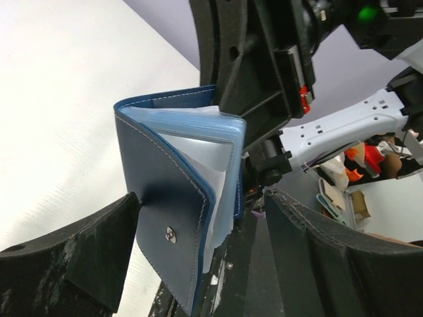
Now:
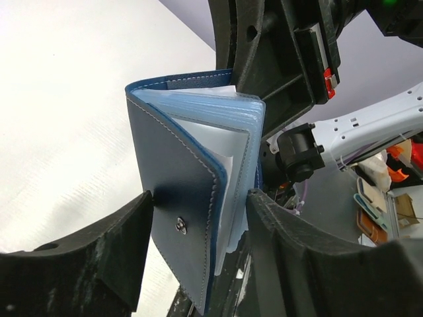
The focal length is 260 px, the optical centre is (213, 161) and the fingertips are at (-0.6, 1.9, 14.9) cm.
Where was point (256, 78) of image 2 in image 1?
[238, 93]
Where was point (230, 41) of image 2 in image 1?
[214, 58]
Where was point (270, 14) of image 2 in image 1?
[252, 35]
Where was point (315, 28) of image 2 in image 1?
[293, 50]
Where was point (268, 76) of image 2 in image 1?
[248, 92]
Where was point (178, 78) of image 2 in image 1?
[164, 96]
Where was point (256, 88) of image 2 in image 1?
[238, 103]
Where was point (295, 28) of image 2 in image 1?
[275, 48]
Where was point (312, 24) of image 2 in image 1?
[290, 45]
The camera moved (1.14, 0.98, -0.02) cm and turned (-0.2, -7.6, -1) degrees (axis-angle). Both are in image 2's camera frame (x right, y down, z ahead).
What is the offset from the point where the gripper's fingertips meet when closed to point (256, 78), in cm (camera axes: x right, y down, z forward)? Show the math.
In image 1: (238, 93)
Lens distortion: small
Without the rotation = (238, 93) rotated by (0.2, 7.6, 1) degrees = (275, 91)
Shift in x = 275 − 256 = 19 px
Pixels from centre = 275 − 213 = 62 px
Depth = (focal length × move right − pixels from centre × move ahead) ÷ shift = (260 × 1.14 − 62 × (-0.02)) ÷ 19 = (296.4 − (-1.24)) ÷ 19 = 297.64 ÷ 19 = 15.7 cm
Right of the camera = (x − centre x) × depth ÷ focal length = (256 − 213) × 15.7 ÷ 260 = 2.6 cm
Down from the camera = (y − centre y) × depth ÷ focal length = (78 − 161) × 15.7 ÷ 260 = -5.0 cm
Offset = (right, down, depth) − fingertips = (2.6, -5.0, 15.7) − (-0.6, 1.9, 14.9) = (3.2, -6.9, 0.8) cm
If I closed now, would that point be between the fingertips? no
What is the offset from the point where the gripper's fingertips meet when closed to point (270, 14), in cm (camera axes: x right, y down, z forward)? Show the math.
In image 1: (252, 35)
Lens distortion: small
Without the rotation = (252, 35) rotated by (0.2, 7.6, 1) degrees = (291, 31)
Shift in x = 291 − 270 = 21 px
Pixels from centre = 291 − 213 = 78 px
Depth = (focal length × move right − pixels from centre × move ahead) ÷ shift = (260 × 1.14 − 78 × (-0.02)) ÷ 21 = (296.4 − (-1.56)) ÷ 21 = 297.96 ÷ 21 = 14.2 cm
Right of the camera = (x − centre x) × depth ÷ focal length = (270 − 213) × 14.2 ÷ 260 = 3.1 cm
Down from the camera = (y − centre y) × depth ÷ focal length = (14 − 161) × 14.2 ÷ 260 = -8.0 cm
Offset = (right, down, depth) − fingertips = (3.1, -8.0, 14.2) − (-0.6, 1.9, 14.9) = (3.7, -9.9, -0.7) cm
If I closed now, would that point be between the fingertips? no
